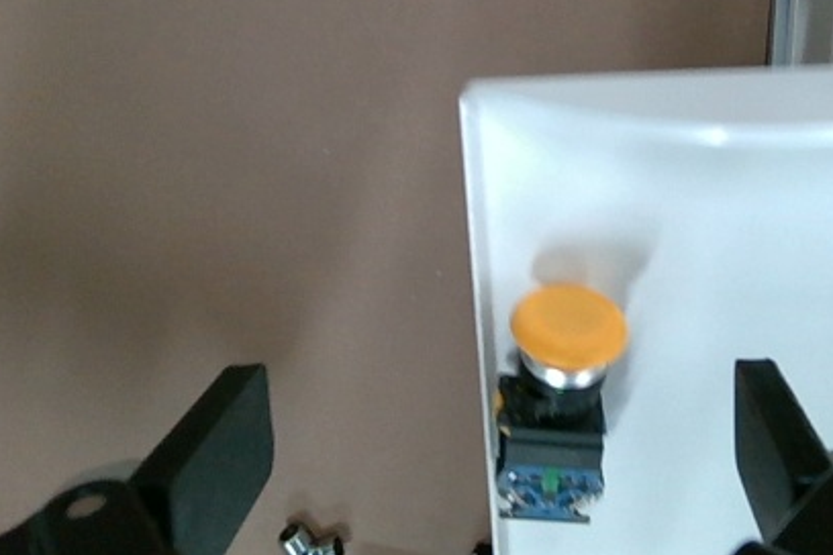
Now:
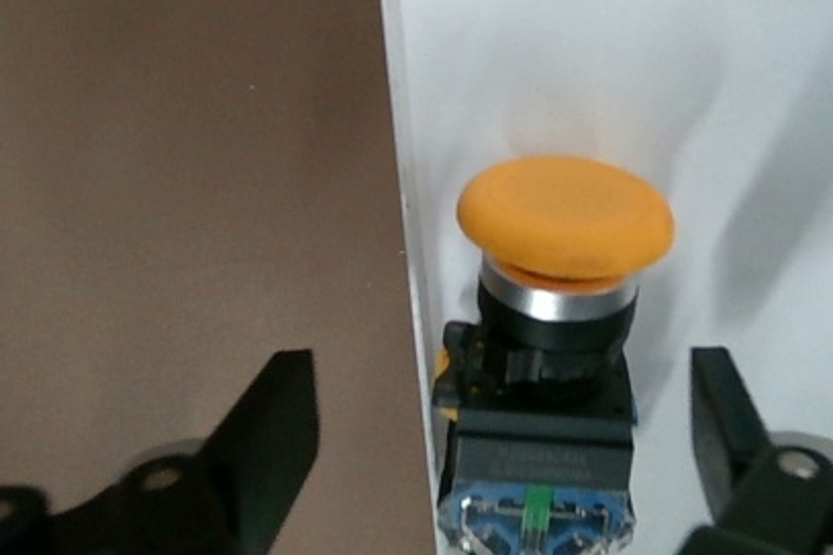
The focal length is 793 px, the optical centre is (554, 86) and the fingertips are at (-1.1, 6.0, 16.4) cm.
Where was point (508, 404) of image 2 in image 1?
[536, 426]
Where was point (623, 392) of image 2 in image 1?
[599, 417]
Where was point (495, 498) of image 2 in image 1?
[527, 474]
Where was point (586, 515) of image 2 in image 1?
[577, 483]
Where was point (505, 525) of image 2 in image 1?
[533, 488]
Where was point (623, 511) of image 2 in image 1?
[598, 481]
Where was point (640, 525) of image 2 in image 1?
[608, 489]
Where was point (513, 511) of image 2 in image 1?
[537, 481]
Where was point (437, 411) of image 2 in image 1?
[497, 426]
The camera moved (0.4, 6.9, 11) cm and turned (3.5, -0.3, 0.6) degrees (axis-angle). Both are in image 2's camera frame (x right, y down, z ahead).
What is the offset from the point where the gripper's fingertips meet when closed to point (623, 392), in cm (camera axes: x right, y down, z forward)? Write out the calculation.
Match in image 1: (599, 417)
Lens distortion: small
Corrected for the turn = (599, 417) rotated by (-3.5, 0.3, -0.6) degrees = (608, 475)
Parallax in y = 475 - 392 = 83 px
Pixels from centre = 475 - 86 = 389 px
Depth = (focal length * move down - pixels from centre * move ahead) / parallax = (793 * 6.9 - 389 * 11) / 83 = (5471.7 - 4279) / 83 = 1192.7 / 83 = 14.4 cm
Right of the camera = (x - centre x) * depth / focal length = (623 - 554) * 14.4 / 793 = 1.3 cm
Down from the camera = (y - centre y) * depth / focal length = (392 - 86) * 14.4 / 793 = 5.6 cm
From the fingertips = (right, down, depth) - fingertips = (1.3, 5.6, 14.4) - (-1.1, 6.0, 16.4) = (2.4, -0.4, -2.0) cm
Between the fingers? maybe
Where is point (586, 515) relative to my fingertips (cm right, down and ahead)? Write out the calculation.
Match in image 1: (577, 483)
Lens distortion: small, but the shift is too small to rely on once the turn is undone
Estimated depth ≈ 14.7 cm
Right of the camera = (x - centre x) * depth / focal length = (586 - 554) * 14.7 / 793 = 0.6 cm
Down from the camera = (y - centre y) * depth / focal length = (515 - 86) * 14.7 / 793 = 8.0 cm
From the fingertips = (right, down, depth) - fingertips = (0.6, 8.0, 14.7) - (-1.1, 6.0, 16.4) = (1.7, 2.0, -1.7) cm
Between the fingers? no
